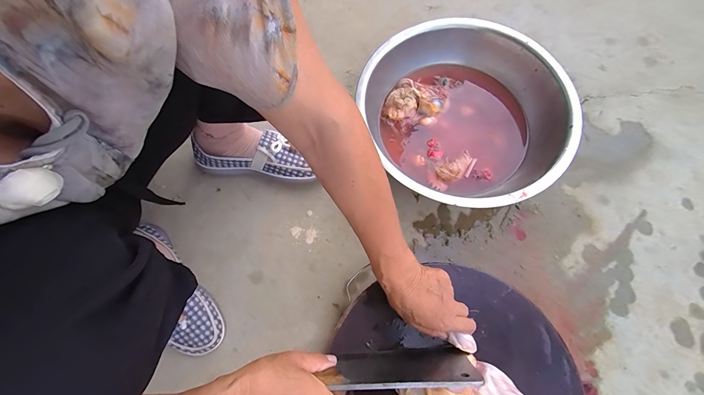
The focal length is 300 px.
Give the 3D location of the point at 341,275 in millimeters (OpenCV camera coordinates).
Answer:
(-18, 134, 510)

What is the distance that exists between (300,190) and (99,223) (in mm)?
347

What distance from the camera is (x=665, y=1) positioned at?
2.356 ft

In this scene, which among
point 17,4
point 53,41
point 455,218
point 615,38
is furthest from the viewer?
point 615,38

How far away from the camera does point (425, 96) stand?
56.5cm

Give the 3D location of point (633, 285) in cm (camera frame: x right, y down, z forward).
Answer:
(47.6, 14.9, 50.0)

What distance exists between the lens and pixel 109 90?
206mm

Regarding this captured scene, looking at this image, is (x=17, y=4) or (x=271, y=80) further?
(x=271, y=80)

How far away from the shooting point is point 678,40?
706mm

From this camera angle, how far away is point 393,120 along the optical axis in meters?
0.561

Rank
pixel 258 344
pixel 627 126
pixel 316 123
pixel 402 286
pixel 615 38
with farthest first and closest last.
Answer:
pixel 615 38 > pixel 627 126 > pixel 258 344 > pixel 402 286 > pixel 316 123

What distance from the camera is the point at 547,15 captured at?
68.8cm

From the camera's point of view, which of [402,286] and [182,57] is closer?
[182,57]

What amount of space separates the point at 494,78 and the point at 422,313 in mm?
471

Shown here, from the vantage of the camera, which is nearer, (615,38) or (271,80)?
(271,80)

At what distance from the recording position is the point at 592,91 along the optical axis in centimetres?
62.8

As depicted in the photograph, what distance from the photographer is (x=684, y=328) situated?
0.483 m

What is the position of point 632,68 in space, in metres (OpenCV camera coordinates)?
(0.604, -0.279, 0.637)

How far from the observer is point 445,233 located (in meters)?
0.528

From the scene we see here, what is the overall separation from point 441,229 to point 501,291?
13.4 centimetres

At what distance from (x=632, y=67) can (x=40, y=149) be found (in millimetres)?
960

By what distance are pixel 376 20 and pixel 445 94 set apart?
0.273 meters

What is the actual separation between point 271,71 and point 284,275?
381 millimetres
